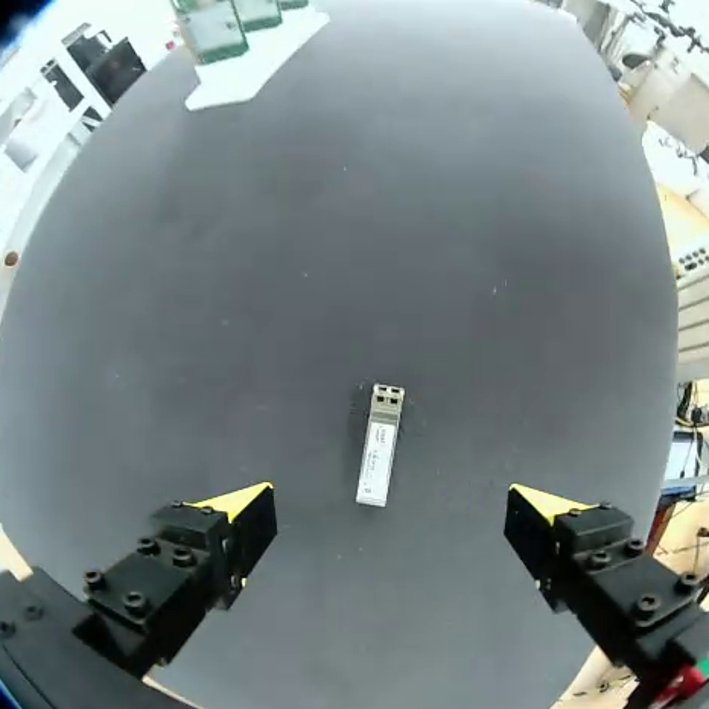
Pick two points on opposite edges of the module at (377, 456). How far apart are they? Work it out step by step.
Real size ≈ 5.6 cm
Edge pixels: (370, 504), (389, 385)
Apparent size = sqrt((389 - 370)^2 + (504 - 385)^2) = 121 px
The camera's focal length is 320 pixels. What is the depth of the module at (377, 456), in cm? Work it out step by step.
Depth = focal length * real size / apparent size = 320 * 5.6 / 121 = 14.8 cm
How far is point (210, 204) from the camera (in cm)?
16.7
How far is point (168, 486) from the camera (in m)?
0.143
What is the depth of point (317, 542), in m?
0.142
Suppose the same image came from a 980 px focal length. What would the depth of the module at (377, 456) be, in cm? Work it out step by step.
Depth = focal length * real size / apparent size = 980 * 5.6 / 121 = 45.4 cm
